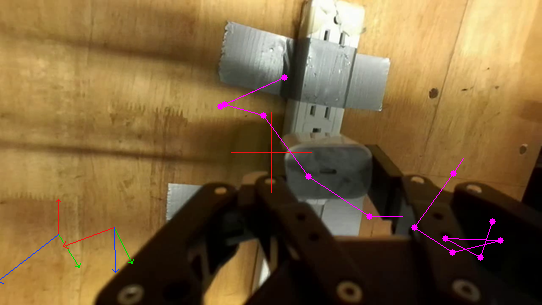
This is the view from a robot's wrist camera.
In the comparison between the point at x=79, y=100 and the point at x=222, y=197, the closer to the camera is the point at x=222, y=197.
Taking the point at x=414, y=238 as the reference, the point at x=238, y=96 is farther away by 18 centimetres.
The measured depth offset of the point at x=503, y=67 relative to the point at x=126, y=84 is 8 centimetres.
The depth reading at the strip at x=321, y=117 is 26 centimetres.
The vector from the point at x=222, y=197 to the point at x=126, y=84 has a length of 18 centimetres.
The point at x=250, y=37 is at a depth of 26 centimetres.
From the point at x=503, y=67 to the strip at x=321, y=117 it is 22 centimetres.
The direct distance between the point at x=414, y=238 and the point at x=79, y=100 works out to 25 centimetres.
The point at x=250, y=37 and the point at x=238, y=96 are 5 centimetres apart.
